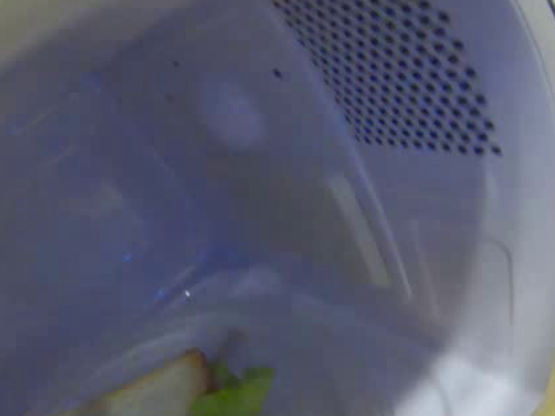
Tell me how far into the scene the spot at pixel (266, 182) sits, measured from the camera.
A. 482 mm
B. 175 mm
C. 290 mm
B.
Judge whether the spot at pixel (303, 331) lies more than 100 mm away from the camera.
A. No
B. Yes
B.
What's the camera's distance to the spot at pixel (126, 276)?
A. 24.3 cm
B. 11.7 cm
A.
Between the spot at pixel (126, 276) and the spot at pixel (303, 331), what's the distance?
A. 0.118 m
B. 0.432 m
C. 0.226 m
A.
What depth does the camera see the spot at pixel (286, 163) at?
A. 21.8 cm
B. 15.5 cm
B.
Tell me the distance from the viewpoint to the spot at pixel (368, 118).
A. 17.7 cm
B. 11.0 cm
B.
